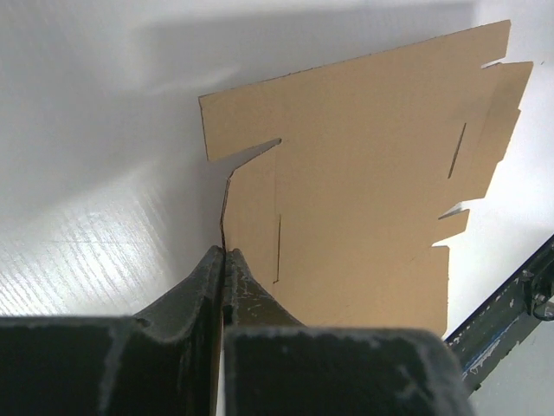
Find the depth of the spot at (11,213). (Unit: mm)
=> Along the camera's viewing axis, the spot at (11,213) is 161 millimeters out.
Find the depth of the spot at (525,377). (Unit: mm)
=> Along the camera's viewing axis, the spot at (525,377) is 610 millimeters out.
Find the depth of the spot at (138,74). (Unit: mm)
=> Along the camera's viewing axis, the spot at (138,74) is 179 millimeters out.
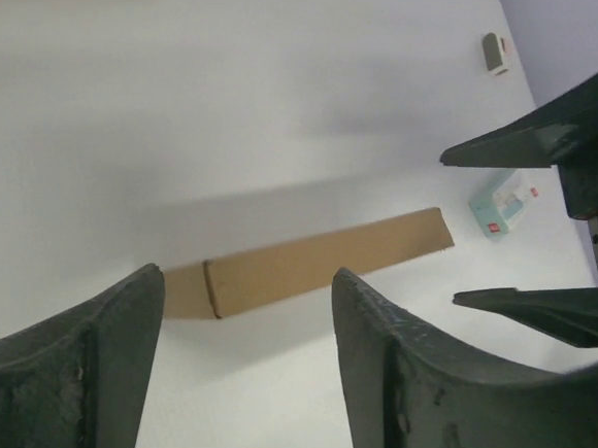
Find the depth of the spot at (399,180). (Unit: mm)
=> Along the camera's viewing axis, the spot at (399,180) is 525 millimeters out.
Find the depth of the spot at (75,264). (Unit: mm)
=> Along the camera's viewing axis, the spot at (75,264) is 307 millimeters out.
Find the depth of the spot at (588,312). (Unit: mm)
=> Along the camera's viewing axis, the spot at (588,312) is 221 millimeters out.
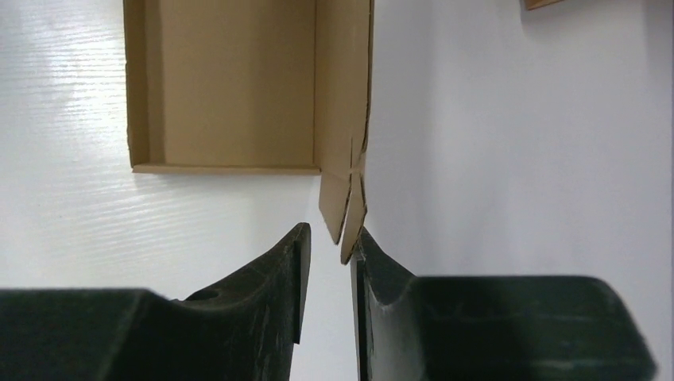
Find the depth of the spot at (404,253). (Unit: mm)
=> Along the camera's viewing axis, the spot at (404,253) is 309 millimeters out.
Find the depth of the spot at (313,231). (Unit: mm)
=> Along the camera's viewing axis, the spot at (313,231) is 290 millimeters out.
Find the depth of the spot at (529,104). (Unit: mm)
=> Along the camera's viewing axis, the spot at (529,104) is 316 millimeters out.
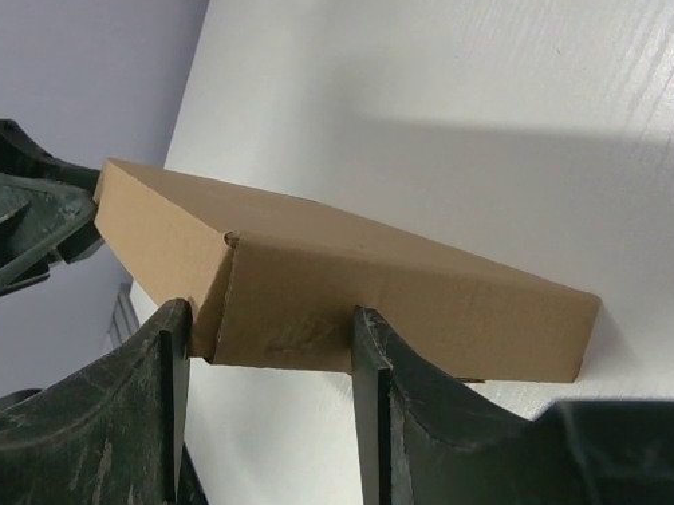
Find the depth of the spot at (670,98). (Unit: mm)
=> Along the camera's viewing axis, the spot at (670,98) is 184 millimeters out.
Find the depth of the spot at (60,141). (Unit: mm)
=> Along the camera's viewing axis, the spot at (60,141) is 669 millimeters out.
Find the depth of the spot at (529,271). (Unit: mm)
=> Along the camera's viewing axis, the spot at (529,271) is 216 millimeters out.
